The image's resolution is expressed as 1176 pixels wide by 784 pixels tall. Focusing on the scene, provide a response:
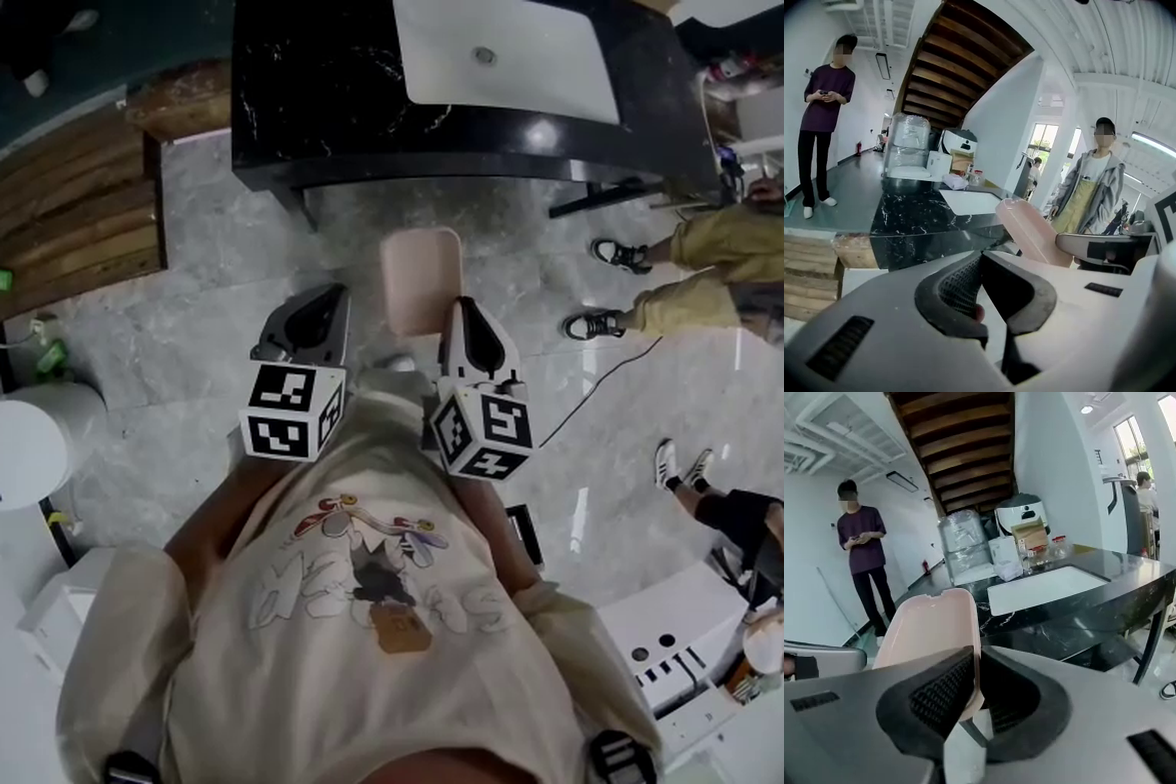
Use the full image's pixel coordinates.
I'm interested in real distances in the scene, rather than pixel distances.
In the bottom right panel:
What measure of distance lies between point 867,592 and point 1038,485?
7.530ft

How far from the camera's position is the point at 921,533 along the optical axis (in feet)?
14.29

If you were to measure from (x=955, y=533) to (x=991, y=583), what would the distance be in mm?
1142

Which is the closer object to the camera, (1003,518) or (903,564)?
(1003,518)

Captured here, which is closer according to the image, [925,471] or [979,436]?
[979,436]

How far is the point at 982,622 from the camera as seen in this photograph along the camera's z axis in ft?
1.52

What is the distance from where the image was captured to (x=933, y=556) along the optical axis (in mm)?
5071

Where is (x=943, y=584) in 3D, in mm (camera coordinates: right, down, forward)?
(-737, -66, 3101)

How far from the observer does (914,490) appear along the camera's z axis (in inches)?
120.96

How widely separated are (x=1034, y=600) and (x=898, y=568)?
10.452 feet

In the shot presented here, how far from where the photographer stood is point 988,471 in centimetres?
192.3

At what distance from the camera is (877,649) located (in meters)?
1.48

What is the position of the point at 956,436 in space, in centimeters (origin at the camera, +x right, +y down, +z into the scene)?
(-28.5, -185.1, 138.4)

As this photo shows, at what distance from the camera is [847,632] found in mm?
1585

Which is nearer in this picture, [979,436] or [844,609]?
[979,436]

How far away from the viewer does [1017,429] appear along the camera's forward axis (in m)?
1.35

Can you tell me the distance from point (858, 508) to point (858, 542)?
369 mm
